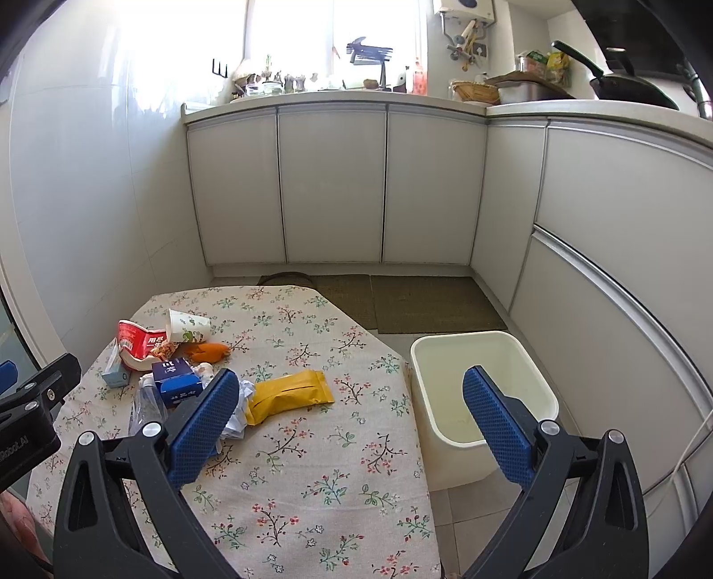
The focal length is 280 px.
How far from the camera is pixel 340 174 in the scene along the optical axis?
3.164 feet

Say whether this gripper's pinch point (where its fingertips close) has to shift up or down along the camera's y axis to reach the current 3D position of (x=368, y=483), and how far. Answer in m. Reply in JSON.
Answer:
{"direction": "down", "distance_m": 0.173}

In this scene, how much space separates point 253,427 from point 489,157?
3.667 feet

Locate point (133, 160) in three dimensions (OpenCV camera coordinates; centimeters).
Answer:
(-68.2, -42.0, 58.4)

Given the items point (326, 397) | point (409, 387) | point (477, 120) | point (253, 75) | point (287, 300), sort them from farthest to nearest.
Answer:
point (253, 75)
point (477, 120)
point (287, 300)
point (409, 387)
point (326, 397)

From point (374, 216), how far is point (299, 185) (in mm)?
317

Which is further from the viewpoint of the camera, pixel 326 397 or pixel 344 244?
pixel 344 244

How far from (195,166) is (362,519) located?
1224 millimetres

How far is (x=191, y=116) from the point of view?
792 mm

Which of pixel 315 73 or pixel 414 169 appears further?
pixel 315 73

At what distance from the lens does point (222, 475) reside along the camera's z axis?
249mm

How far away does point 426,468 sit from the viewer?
0.380 metres

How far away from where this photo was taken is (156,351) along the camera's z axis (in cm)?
38.3

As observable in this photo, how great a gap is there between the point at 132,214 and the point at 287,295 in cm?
60.3

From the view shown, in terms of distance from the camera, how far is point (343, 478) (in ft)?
0.856

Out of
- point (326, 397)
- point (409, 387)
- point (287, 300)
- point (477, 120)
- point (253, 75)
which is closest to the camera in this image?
point (326, 397)

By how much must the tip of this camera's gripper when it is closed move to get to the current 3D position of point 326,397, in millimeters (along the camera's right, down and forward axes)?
(-34, 105, 234)

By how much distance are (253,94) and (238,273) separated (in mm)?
870

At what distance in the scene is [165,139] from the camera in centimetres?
71.7

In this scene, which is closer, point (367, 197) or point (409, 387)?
point (409, 387)

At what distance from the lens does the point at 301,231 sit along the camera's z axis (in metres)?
1.086

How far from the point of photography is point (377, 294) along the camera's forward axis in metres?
1.098

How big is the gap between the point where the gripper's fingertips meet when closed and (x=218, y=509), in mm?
263

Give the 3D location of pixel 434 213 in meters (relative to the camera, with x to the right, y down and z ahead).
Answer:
(0.335, -0.326, 1.040)

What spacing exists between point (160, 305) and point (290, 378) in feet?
1.395

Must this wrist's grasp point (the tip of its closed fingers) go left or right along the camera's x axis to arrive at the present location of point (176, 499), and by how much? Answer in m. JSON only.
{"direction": "left", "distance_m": 0.040}

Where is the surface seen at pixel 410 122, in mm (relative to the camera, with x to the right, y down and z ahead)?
(218, -630, 854)
